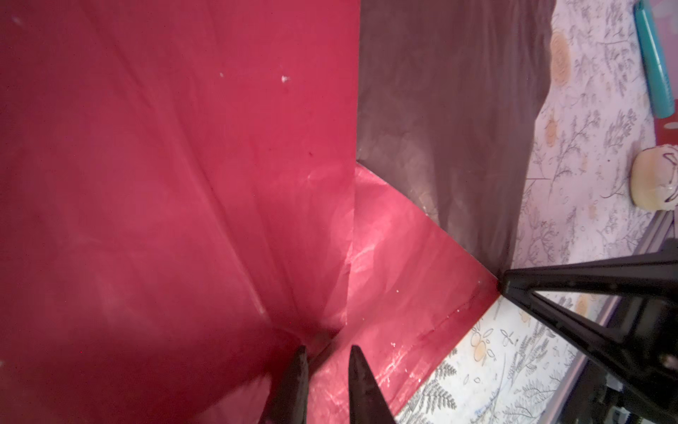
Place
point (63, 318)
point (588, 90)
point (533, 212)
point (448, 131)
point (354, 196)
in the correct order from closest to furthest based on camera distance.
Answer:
point (63, 318)
point (354, 196)
point (448, 131)
point (533, 212)
point (588, 90)

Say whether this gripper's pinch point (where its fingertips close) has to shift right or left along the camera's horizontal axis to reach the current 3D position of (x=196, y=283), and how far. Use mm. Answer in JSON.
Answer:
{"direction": "left", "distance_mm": 43}

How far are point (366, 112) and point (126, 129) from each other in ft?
0.271

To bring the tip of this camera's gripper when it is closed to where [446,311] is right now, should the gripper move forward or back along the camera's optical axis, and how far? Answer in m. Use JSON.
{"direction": "forward", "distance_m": 0.042}

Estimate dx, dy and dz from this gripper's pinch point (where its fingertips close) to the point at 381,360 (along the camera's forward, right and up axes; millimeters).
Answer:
(20, 26, -11)

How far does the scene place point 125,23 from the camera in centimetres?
6.4

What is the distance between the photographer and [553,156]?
190 millimetres

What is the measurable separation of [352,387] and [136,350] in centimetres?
6.7

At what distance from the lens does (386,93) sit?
10.5 centimetres

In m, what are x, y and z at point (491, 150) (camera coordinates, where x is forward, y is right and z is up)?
(0.146, 0.100, 0.041)

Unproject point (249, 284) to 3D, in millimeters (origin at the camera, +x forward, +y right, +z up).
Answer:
(85, -29, -21)

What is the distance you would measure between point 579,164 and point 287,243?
0.907 ft

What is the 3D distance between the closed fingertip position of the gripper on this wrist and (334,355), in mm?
8

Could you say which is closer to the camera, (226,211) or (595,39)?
(226,211)

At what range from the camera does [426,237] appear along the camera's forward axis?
0.119 metres

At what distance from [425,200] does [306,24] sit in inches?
3.46

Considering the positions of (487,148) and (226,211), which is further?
(487,148)

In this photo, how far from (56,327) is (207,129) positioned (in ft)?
0.214

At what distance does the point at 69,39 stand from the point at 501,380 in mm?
265

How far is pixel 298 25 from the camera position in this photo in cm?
8.1

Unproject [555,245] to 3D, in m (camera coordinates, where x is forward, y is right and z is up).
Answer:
(0.198, 0.190, -0.018)

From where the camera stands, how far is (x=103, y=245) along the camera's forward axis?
66 millimetres

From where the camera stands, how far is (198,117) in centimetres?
7.1

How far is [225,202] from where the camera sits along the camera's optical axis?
0.077 metres

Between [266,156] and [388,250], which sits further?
[388,250]

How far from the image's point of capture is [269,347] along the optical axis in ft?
0.296

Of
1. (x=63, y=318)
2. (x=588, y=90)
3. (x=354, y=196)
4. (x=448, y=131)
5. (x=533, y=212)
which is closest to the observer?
(x=63, y=318)
